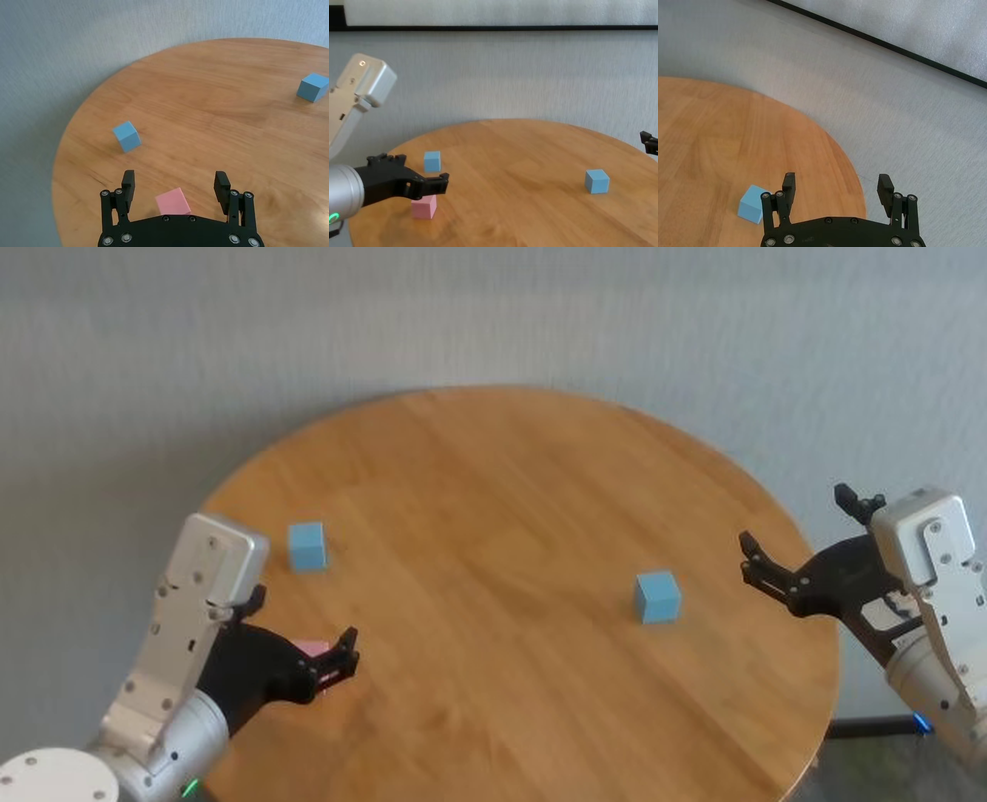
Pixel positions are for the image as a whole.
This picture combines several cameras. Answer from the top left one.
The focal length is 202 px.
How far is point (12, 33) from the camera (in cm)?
38.1
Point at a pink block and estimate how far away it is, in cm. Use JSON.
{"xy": [173, 201], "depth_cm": 21.6}
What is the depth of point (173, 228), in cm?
10.3
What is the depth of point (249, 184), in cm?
24.6
